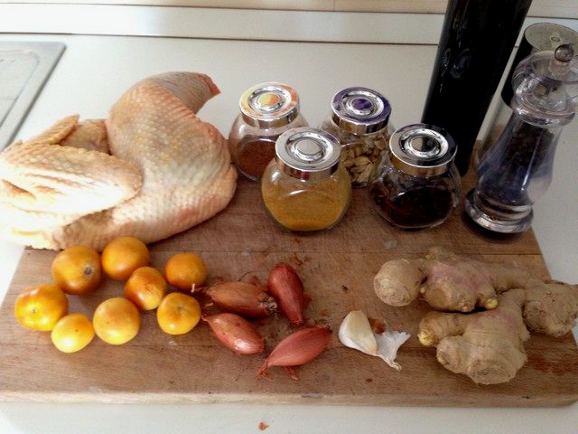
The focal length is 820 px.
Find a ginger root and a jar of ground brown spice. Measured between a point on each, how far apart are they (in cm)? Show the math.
Ginger root: pixel (447, 282), depth ≈ 54.6 cm
Jar of ground brown spice: pixel (262, 126), depth ≈ 60.1 cm
Difference across the image ≈ 16.7 cm
Depth difference = 60.1 − 54.6 = 5.5 cm
Distance = √(difference across the image² + depth difference²) = √(16.7² + 5.5²) = 17.6 cm
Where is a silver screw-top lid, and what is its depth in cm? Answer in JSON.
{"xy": [307, 153], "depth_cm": 56.3}
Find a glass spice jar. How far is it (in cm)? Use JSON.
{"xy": [416, 178], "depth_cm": 58.0}
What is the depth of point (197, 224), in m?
0.61
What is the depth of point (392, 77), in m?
0.79
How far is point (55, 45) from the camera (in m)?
0.81
